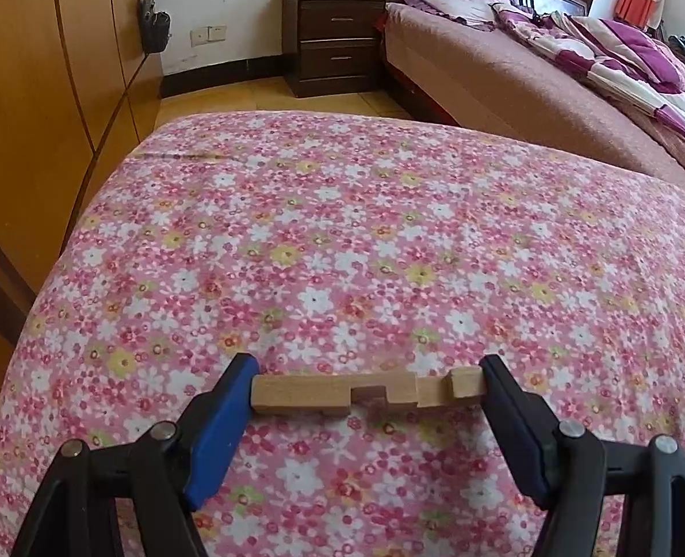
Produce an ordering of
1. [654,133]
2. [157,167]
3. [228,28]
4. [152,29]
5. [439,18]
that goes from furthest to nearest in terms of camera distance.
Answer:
[228,28], [439,18], [152,29], [654,133], [157,167]

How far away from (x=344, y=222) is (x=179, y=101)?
178.0 cm

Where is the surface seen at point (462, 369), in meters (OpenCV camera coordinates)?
(0.040, 0.031, 0.111)

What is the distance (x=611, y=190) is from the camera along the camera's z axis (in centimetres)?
21.0

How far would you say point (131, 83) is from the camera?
2.836 ft

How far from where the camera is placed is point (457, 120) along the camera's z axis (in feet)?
3.603

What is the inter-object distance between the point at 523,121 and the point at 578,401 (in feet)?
3.094

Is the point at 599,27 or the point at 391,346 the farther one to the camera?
the point at 599,27

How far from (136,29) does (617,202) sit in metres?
1.419

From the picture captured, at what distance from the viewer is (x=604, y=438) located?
0.104m

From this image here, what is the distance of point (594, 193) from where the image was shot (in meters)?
0.205

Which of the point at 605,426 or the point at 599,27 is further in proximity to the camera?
the point at 599,27

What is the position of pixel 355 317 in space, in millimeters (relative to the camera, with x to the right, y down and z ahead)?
(5, 16, 140)

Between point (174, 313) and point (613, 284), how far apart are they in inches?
8.71

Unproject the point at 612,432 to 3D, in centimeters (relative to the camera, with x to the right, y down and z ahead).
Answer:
(11.1, 6.7, 10.5)

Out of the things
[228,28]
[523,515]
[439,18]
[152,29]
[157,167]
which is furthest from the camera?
[228,28]

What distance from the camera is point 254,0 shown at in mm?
1298

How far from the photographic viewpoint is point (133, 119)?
0.909 meters

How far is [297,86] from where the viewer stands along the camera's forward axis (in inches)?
57.58

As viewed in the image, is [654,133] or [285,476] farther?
[654,133]

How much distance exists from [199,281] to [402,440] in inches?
4.14

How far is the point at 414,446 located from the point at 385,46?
1675mm

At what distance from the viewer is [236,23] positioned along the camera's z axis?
4.484 feet
